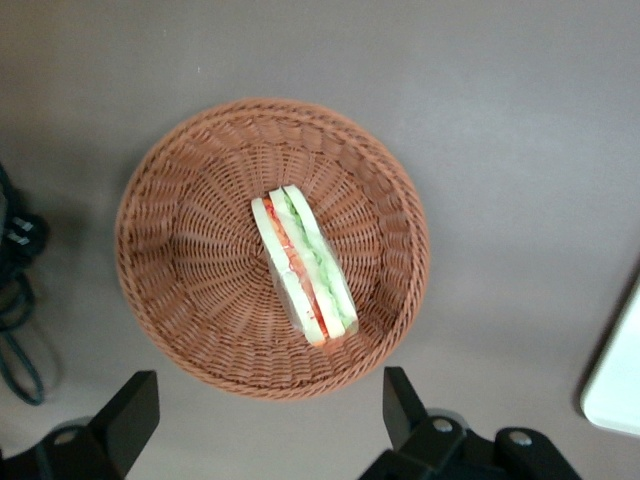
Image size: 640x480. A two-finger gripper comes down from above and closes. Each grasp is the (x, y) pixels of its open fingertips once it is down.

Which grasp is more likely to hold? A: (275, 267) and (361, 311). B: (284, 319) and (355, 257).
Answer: B

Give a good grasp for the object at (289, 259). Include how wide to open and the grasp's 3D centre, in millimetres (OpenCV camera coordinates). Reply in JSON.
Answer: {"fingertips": [[271, 291], [363, 289]], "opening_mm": 77, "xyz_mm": [-4, 38, 327]}

